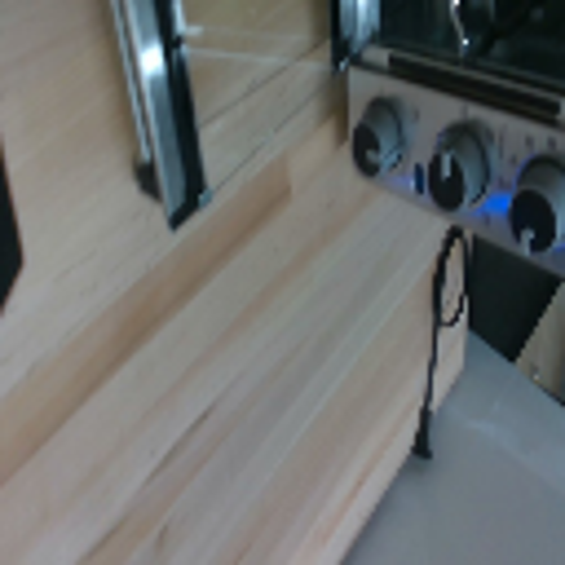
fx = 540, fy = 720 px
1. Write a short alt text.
A black cord hangs over the edge of a wooden surface near a silver appliance with knobs.
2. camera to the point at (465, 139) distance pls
0.357 m
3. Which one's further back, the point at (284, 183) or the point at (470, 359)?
the point at (470, 359)
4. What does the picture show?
A pale wooden surface with a looped black cord at its edge, next to a metal appliance with round knobs and blue lights.
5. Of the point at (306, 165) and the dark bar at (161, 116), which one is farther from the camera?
the point at (306, 165)
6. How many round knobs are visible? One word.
Three
